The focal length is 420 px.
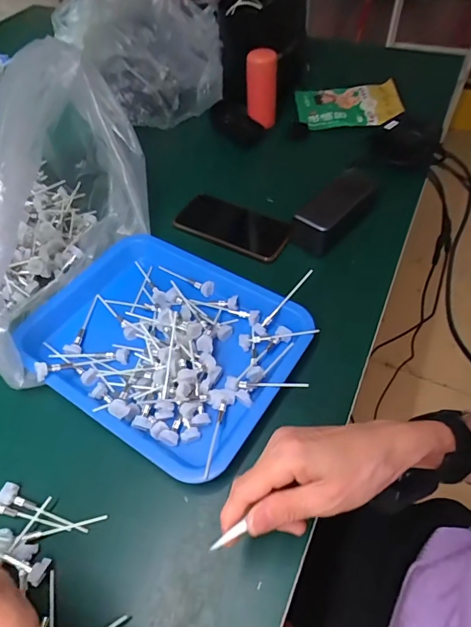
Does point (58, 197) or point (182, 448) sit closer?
point (182, 448)

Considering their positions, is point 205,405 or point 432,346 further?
point 432,346

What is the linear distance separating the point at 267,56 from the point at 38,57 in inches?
14.55

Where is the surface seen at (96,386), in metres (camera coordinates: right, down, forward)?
(-0.147, 0.077, 0.437)

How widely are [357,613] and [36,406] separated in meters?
0.453

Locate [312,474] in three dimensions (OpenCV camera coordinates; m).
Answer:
(0.052, 0.108, 0.278)

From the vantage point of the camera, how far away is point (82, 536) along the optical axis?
36.2 centimetres

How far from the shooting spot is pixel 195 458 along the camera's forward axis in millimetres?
398

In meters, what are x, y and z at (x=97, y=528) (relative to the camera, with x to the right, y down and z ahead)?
(-0.121, 0.189, 0.365)

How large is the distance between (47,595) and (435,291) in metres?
0.732

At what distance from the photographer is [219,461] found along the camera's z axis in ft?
1.260

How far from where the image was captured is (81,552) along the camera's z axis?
354mm

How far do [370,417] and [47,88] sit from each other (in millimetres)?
1223

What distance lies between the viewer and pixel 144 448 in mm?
384

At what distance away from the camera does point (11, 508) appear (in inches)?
14.80

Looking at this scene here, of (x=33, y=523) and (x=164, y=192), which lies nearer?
(x=33, y=523)

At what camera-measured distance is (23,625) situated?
22.3 cm

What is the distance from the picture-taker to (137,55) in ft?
2.394

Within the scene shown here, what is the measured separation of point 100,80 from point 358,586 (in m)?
0.719

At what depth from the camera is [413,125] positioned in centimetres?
65.1

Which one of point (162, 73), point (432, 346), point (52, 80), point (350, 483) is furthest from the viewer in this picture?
point (432, 346)

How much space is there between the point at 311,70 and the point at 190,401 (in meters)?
0.783

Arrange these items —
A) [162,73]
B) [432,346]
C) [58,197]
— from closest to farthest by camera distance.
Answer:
[58,197] → [162,73] → [432,346]
